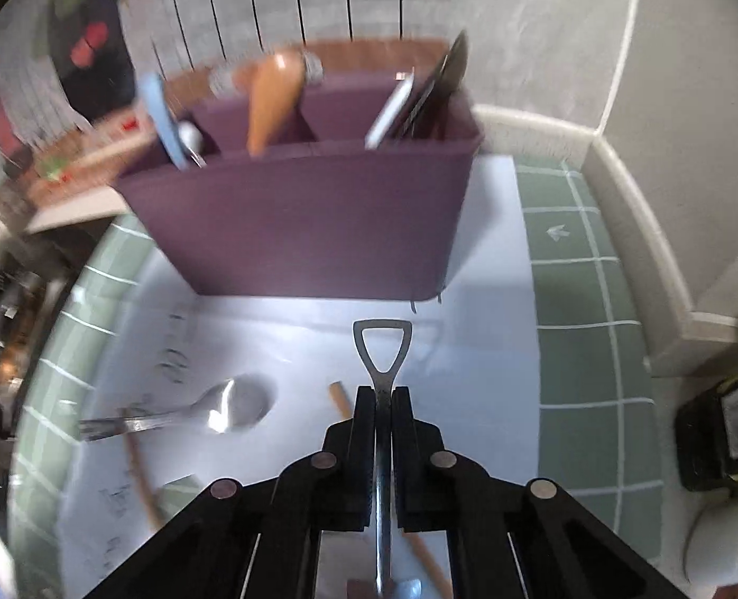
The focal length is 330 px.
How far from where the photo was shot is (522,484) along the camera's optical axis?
12.9 centimetres

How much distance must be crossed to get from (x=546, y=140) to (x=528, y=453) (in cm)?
25.3

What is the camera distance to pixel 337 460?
0.253 feet

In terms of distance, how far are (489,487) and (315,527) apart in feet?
0.137

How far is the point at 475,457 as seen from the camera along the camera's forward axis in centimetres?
14.1

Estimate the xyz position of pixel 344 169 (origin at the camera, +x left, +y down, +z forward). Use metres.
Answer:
(0.010, -0.050, 0.118)

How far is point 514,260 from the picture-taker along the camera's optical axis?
0.655ft

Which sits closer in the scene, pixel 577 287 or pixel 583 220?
pixel 577 287

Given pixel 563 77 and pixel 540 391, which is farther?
pixel 563 77

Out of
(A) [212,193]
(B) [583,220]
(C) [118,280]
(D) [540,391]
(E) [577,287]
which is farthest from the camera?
(C) [118,280]

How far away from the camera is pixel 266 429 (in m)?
0.157

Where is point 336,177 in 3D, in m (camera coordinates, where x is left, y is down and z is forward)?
(0.013, -0.048, 0.122)

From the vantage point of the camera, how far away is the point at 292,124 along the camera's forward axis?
6.65 inches

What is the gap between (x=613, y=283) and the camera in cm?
16.5

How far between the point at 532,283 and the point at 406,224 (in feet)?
0.333

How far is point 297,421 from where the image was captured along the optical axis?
0.521 feet

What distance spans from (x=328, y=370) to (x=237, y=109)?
16.8 cm

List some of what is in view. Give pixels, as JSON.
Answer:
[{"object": "shovel-shaped spoon", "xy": [381, 429]}]
